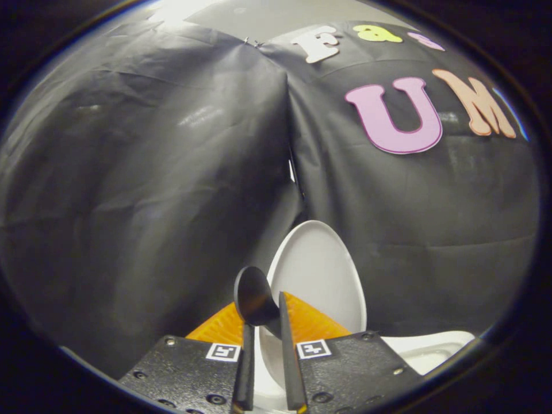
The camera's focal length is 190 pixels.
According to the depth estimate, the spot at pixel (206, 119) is 0.37 m from the camera.
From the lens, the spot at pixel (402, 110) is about 0.39 m away.
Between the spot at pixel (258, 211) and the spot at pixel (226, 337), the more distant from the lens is the spot at pixel (258, 211).
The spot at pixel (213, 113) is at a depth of 0.38 m.
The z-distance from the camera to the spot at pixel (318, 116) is 0.56 m.
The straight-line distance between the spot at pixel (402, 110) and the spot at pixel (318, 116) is 0.30 m.
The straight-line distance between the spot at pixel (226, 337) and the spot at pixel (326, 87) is 0.79 m.
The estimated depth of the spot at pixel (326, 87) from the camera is 0.54 m.
